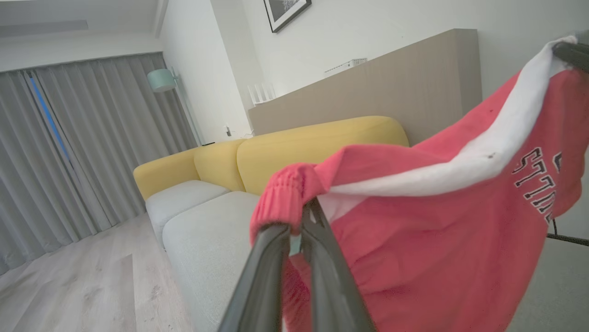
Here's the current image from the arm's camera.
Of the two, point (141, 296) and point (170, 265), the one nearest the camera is point (141, 296).
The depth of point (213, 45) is 1.89 m.
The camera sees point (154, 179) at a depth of 2.42 m.
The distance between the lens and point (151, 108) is 3.09 m.
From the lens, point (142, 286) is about 1.37 m away.
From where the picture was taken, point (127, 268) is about 1.65 m away.
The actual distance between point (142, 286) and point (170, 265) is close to 0.20 m.
